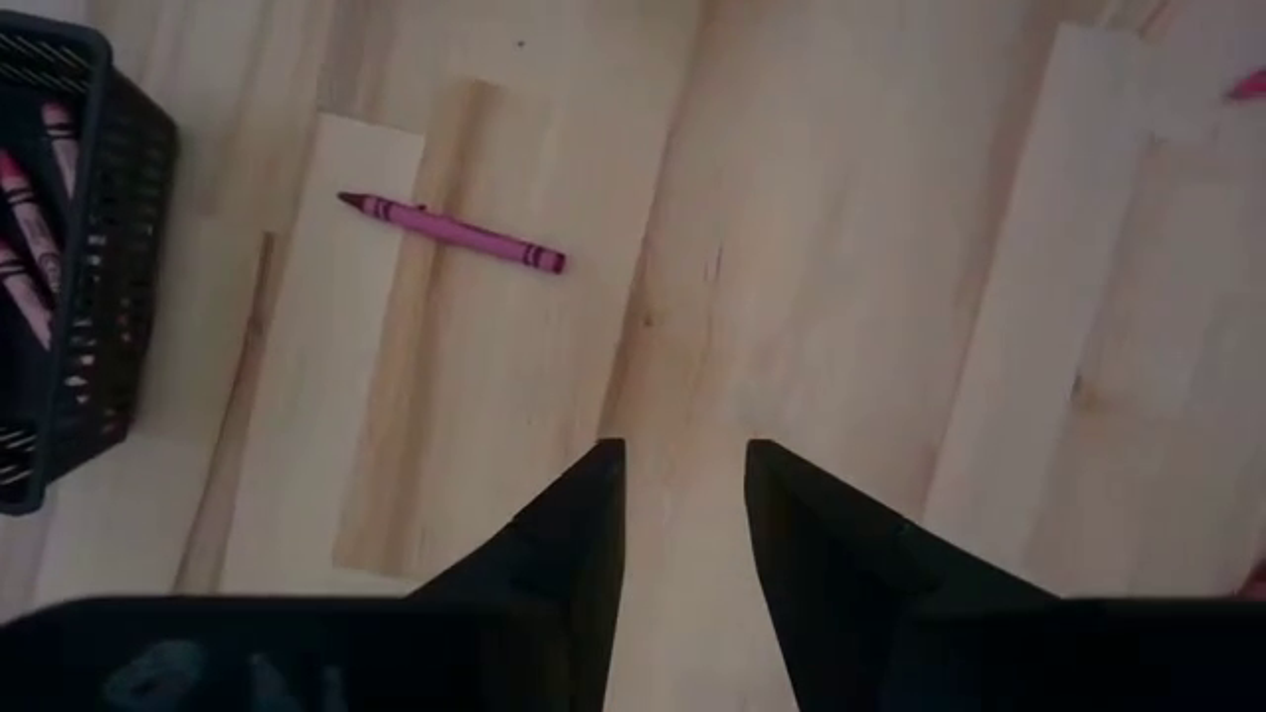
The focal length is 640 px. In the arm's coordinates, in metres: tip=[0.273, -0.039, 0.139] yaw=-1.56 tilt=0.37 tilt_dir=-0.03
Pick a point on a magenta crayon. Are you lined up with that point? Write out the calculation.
Magenta crayon: at (450, 230)
Going straight down, the gripper lands at: (658, 416)
Offset right in the image ≈ -0.081 m
Offset up in the image ≈ 0.073 m
Image right, in the arm's axes = (cos(yaw), sin(yaw)) = (cos(-1.56), sin(-1.56)) = (0.011, -1.000)
Image up, in the arm's axes = (-sin(yaw), cos(yaw)) = (1.000, 0.011)
Move = offset right × image right + offset up × image up = -0.081 × (0.011, -1.000) + 0.073 × (1.000, 0.011) = (0.072, 0.082) m
New position = tip + move = (0.273, -0.039) + (0.072, 0.082) = (0.345, 0.043) m
Distance to move = √(0.072² + 0.082²) = 0.109 m
Lined up (within 0.02 m)? 0.109 ≥ 0.02, so no
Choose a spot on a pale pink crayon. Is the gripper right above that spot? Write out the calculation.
Pale pink crayon: at (60, 125)
Going straight down, the gripper lands at: (658, 416)
Offset right in the image ≈ -0.226 m
Offset up in the image ≈ 0.111 m
Image right, in the arm's axes = (cos(yaw), sin(yaw)) = (cos(-1.56), sin(-1.56)) = (0.011, -1.000)
Image up, in the arm's axes = (-sin(yaw), cos(yaw)) = (1.000, 0.011)
Move = offset right × image right + offset up × image up = -0.226 × (0.011, -1.000) + 0.111 × (1.000, 0.011) = (0.109, 0.227) m
New position = tip + move = (0.273, -0.039) + (0.109, 0.227) = (0.382, 0.188) m
Distance to move = √(0.109² + 0.227²) = 0.252 m
Lined up (within 0.02 m)? 0.252 ≥ 0.02, so no
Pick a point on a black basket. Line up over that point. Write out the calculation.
Black basket: at (68, 384)
Going straight down, the gripper lands at: (658, 416)
Offset right in the image ≈ -0.196 m
Offset up in the image ≈ 0.014 m
Image right, in the arm's axes = (cos(yaw), sin(yaw)) = (cos(-1.56), sin(-1.56)) = (0.011, -1.000)
Image up, in the arm's axes = (-sin(yaw), cos(yaw)) = (1.000, 0.011)
Move = offset right × image right + offset up × image up = -0.196 × (0.011, -1.000) + 0.014 × (1.000, 0.011) = (0.012, 0.196) m
New position = tip + move = (0.273, -0.039) + (0.012, 0.196) = (0.285, 0.157) m
Distance to move = √(0.012² + 0.196²) = 0.196 m
Already lined up (within 0.02 m)? 0.196 ≥ 0.02, so no
